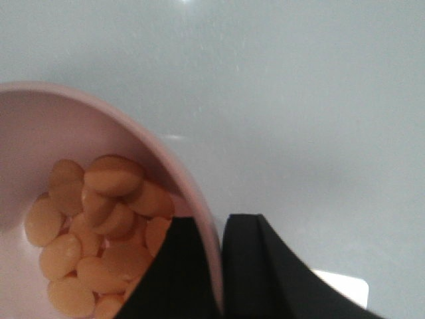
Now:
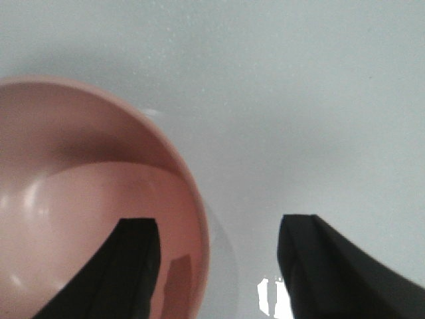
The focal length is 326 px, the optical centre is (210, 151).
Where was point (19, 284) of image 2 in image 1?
out of view
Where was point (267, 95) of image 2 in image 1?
[260, 151]
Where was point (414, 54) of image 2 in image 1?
[398, 96]
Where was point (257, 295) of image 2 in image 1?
out of view
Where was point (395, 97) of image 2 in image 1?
[386, 140]
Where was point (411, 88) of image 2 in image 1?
[400, 129]
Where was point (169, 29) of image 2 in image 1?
[162, 102]
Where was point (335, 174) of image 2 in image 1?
[338, 222]
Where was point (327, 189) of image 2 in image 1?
[333, 237]
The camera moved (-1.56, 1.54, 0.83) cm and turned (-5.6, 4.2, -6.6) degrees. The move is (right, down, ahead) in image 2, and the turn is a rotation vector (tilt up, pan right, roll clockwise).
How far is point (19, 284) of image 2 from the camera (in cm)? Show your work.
Match in image 1: out of view, so can't triangulate
Depth ≈ 16.9 cm
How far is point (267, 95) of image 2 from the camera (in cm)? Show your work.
Match in image 1: (260, 151)
Lens distortion: small
With the camera's turn undone = (260, 151) rotated by (5.6, -4.2, 6.6) degrees = (237, 124)
Disparity in x = 237 - 267 = -30 px
Pixels from centre = 237 - 210 = 27 px
Depth = (focal length × move right - pixels from centre × move ahead) / disparity = (326 × (-1.56) - 27 × 0.83) / (-30) = (-508.56 - 22.41) / (-30) = -530.97 / (-30) = 17.7 cm
